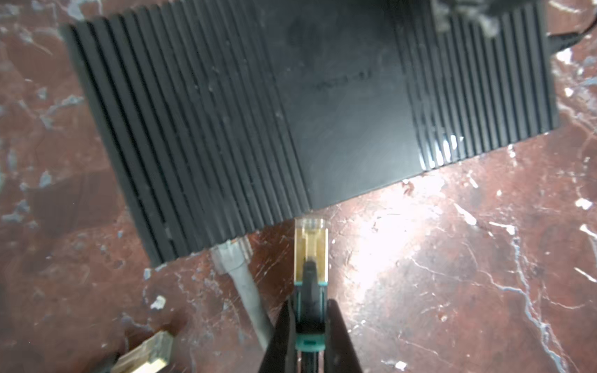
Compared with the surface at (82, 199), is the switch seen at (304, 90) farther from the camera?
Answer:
no
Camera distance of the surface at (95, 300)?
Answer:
10.1 centimetres
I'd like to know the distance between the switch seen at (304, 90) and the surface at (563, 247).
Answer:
14.9 centimetres
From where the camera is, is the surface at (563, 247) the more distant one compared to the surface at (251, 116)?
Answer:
yes
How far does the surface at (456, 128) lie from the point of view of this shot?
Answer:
7.3 centimetres
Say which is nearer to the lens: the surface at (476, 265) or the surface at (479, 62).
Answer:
the surface at (479, 62)
